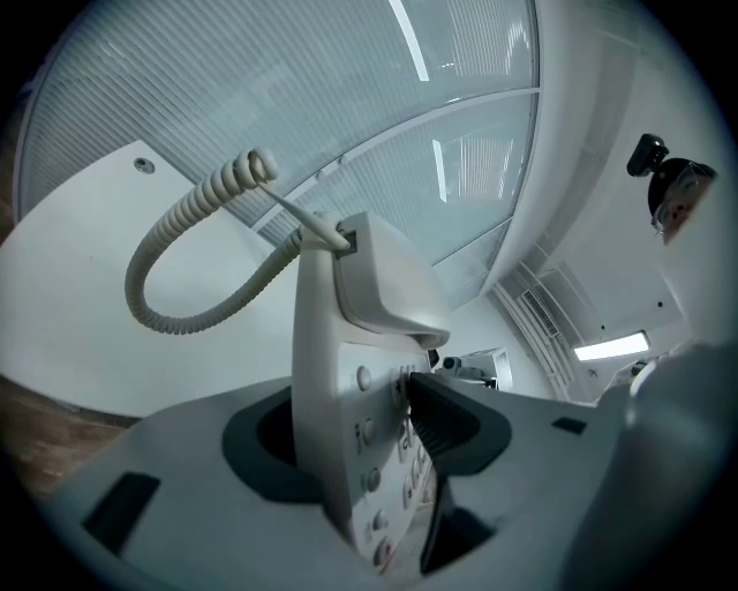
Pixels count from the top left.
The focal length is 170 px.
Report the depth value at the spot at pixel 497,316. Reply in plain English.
The distance between the lens and the spot at pixel 497,316 is 2.978 meters.
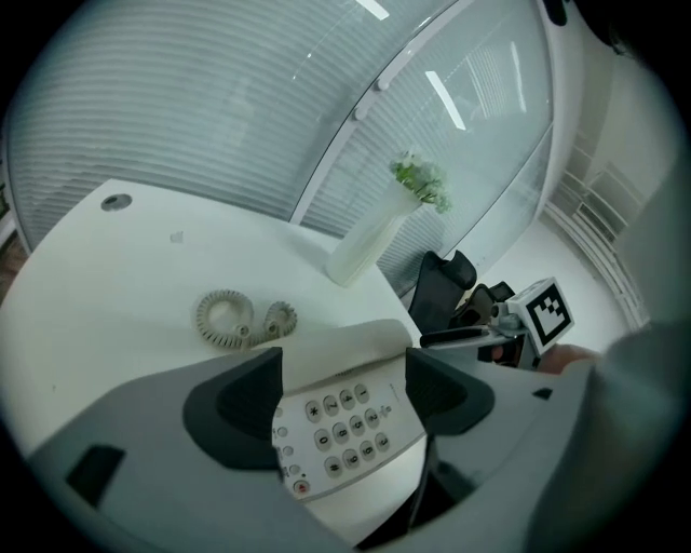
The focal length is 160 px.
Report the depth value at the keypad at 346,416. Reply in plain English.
The distance between the lens and the keypad at 346,416 is 0.172 meters.
